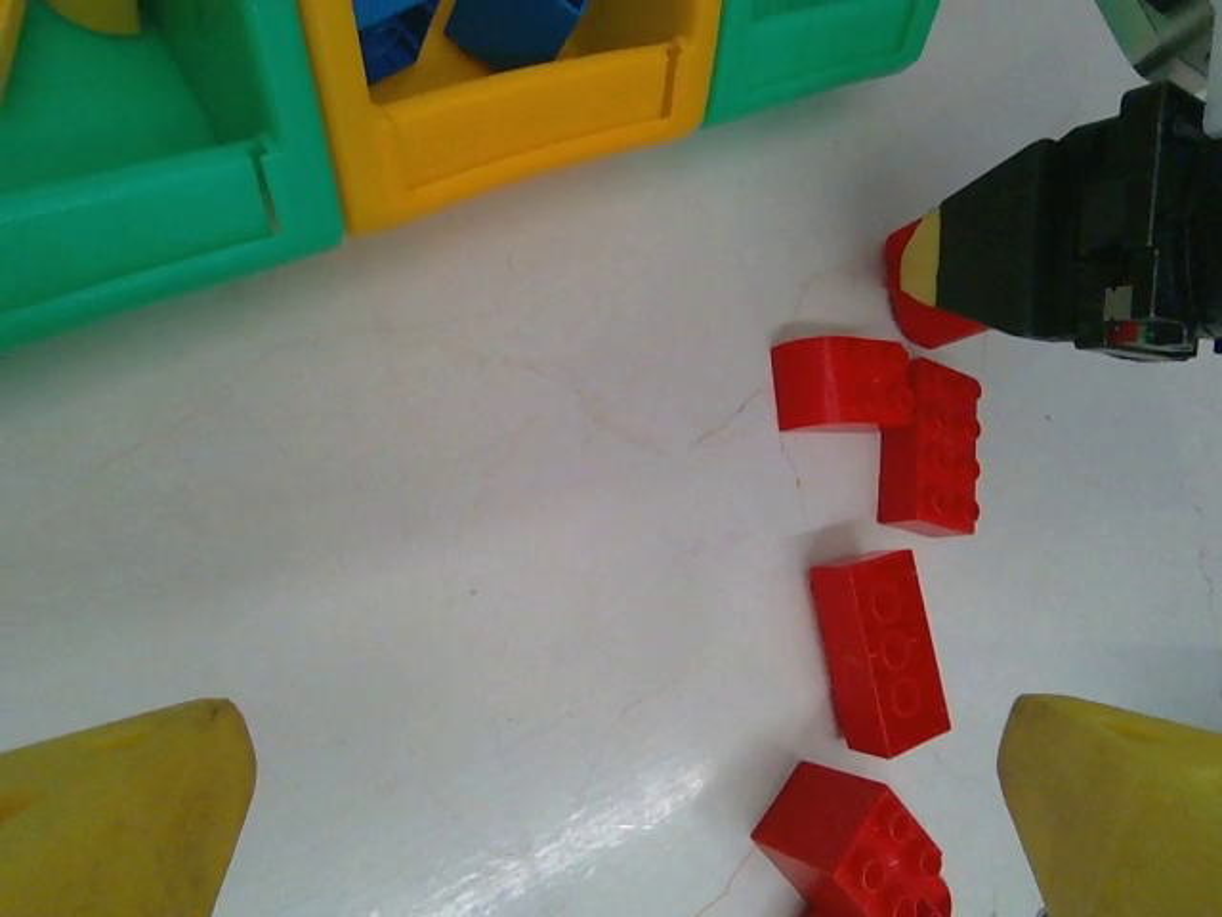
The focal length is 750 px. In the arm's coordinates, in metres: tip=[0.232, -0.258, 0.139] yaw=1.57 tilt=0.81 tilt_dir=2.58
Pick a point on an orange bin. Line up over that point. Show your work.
Orange bin: at (516, 134)
Spot straight below the gripper: (400, 677)
Gap right in the picture: about 0.014 m
Gap up in the picture: about 0.139 m
Picture right, in the arm's axes = (cos(yaw), sin(yaw)) = (cos(1.57), sin(1.57)) = (0.001, 1.000)
Picture up, in the arm's axes = (-sin(yaw), cos(yaw)) = (-1.000, 0.001)
Move = gap right * picture right + gap up * picture up = 0.014 * (0.001, 1.000) + 0.139 * (-1.000, 0.001) = (-0.139, 0.014) m
Target = tip + move = (0.232, -0.258) + (-0.139, 0.014) = (0.093, -0.244) m
Length of the move = sqrt((-0.139)^2 + 0.014^2) = 0.140 m
Already lined up (within 0.02 m)? 0.140 >= 0.02, so no
